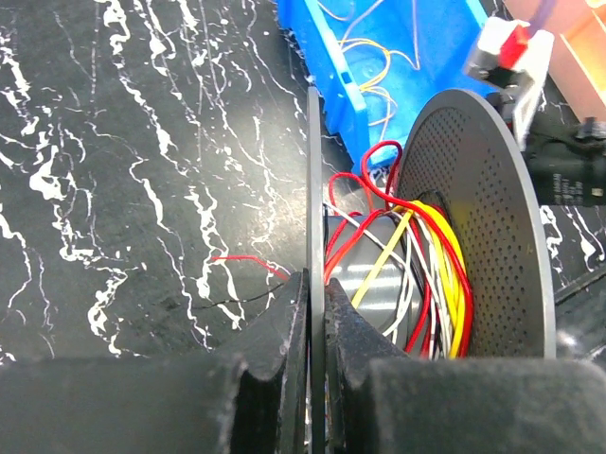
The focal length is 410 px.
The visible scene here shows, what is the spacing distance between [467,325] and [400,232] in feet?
0.152

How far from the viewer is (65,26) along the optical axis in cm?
45.7

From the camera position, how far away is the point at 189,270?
0.422 metres

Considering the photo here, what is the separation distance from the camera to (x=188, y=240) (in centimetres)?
42.7

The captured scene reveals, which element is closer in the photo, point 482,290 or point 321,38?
point 482,290

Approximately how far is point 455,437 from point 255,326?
0.230 ft

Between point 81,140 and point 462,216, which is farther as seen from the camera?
point 81,140

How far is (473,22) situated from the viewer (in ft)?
1.209

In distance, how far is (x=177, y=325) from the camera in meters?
0.413

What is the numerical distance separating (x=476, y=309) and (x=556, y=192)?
0.600ft

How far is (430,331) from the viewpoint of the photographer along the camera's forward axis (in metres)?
0.160

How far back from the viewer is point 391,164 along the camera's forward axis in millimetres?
412

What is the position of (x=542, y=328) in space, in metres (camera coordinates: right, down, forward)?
(0.065, 0.028, 0.108)

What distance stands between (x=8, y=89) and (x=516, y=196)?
511 mm

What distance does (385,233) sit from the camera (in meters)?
0.177

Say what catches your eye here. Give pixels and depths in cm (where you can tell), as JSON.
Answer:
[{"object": "cables", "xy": [401, 255]}, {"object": "black spool", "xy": [482, 218], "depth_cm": 14.6}]

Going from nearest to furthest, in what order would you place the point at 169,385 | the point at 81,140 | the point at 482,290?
the point at 169,385
the point at 482,290
the point at 81,140

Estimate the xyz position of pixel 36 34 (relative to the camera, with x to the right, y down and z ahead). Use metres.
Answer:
(-0.288, -0.209, 0.454)
